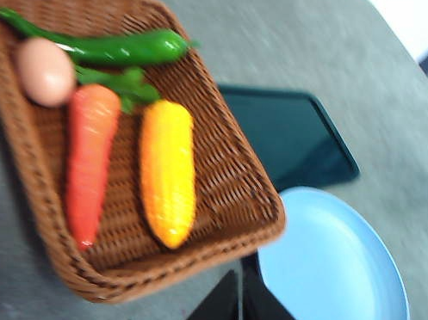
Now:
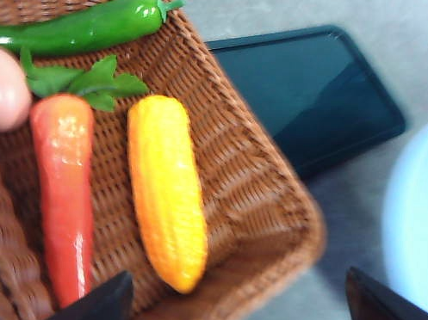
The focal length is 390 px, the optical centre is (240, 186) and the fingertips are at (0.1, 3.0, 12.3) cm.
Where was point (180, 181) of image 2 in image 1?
[181, 161]
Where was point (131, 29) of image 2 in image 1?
[156, 55]
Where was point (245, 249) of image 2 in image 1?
[224, 229]
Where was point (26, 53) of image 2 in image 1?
[73, 57]
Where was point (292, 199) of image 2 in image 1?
[266, 194]
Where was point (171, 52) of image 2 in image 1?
[184, 78]
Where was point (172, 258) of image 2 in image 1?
[168, 216]
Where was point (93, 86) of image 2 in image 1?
[120, 88]
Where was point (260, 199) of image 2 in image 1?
[240, 193]
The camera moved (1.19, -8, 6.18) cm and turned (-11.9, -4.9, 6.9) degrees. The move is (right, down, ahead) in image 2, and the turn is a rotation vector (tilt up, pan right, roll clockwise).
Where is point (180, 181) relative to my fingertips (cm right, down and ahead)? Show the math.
Match in image 1: (181, 161)
Lens distortion: small
Without the rotation = (181, 161) rotated by (11.9, 4.9, -6.9) degrees = (206, 84)
Disparity in y = 84 - 181 = -97 px
Pixels from centre = 84 - 186 = -102 px
Depth = (focal length · move down - pixels from centre · move ahead) / disparity = (390 · (-8) - (-102) · 6.18) / (-97) = (-3120 - (-630.36)) / (-97) = -2489.64 / (-97) = 25.7 cm
Right of the camera = (x - centre x) · depth / focal length = (180 - 240) · 25.7 / 390 = -4.0 cm
Down from the camera = (y - centre y) · depth / focal length = (181 - 186) · 25.7 / 390 = -0.3 cm
Offset = (right, down, depth) - fingertips = (-4.0, -0.3, 25.7) - (0.1, 3.0, 12.3) = (-4.1, -3.3, 13.4) cm
Between the fingers? no
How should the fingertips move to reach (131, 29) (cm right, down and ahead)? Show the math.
Match in image 1: (156, 55)
Lens distortion: small
Without the rotation = (156, 55) rotated by (11.9, 4.9, -6.9) degrees = (163, -30)
Disparity in y = -30 - 29 = -59 px
Pixels from centre = -30 - 186 = -216 px
Depth = (focal length · move down - pixels from centre · move ahead) / disparity = (390 · (-8) - (-216) · 6.18) / (-59) = (-3120 - (-1334.88)) / (-59) = -1785.12 / (-59) = 30.3 cm
Right of the camera = (x - centre x) · depth / focal length = (131 - 240) · 30.3 / 390 = -8.5 cm
Down from the camera = (y - centre y) · depth / focal length = (29 - 186) · 30.3 / 390 = -12.2 cm
Offset = (right, down, depth) - fingertips = (-8.5, -12.2, 30.3) - (0.1, 3.0, 12.3) = (-8.6, -15.2, 18.0) cm
Between the fingers? no
